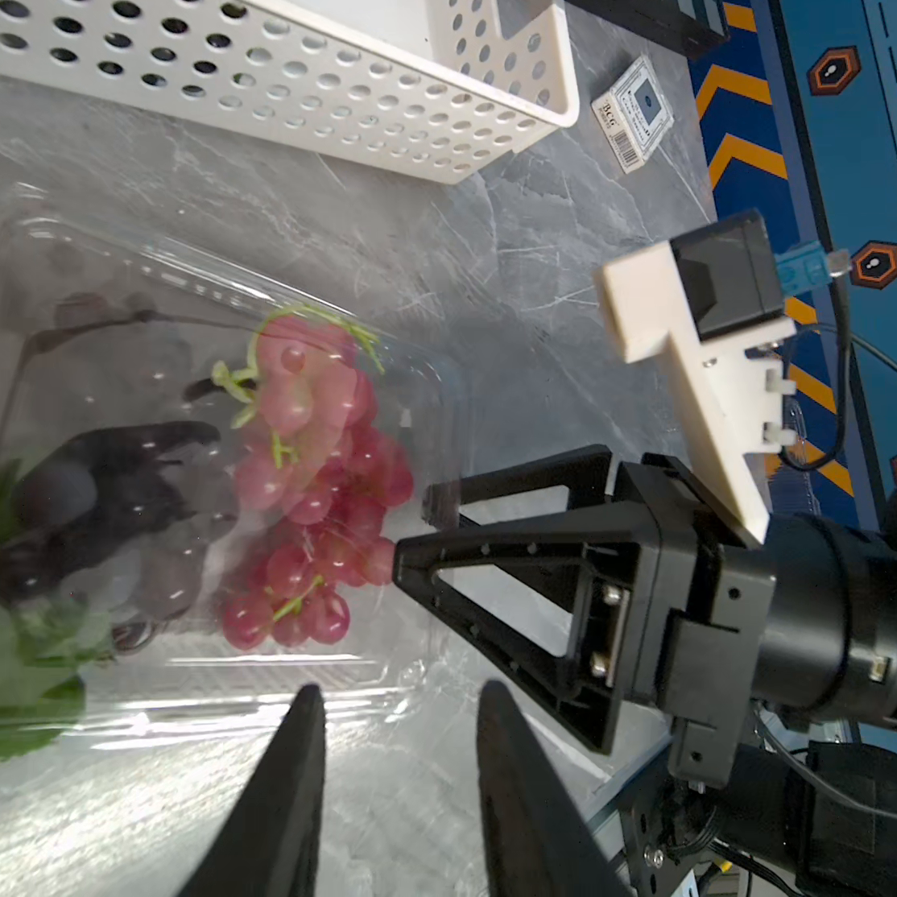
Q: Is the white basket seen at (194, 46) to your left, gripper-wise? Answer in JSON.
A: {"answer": true}
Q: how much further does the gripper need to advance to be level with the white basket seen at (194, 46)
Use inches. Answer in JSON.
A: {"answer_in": 6.2}
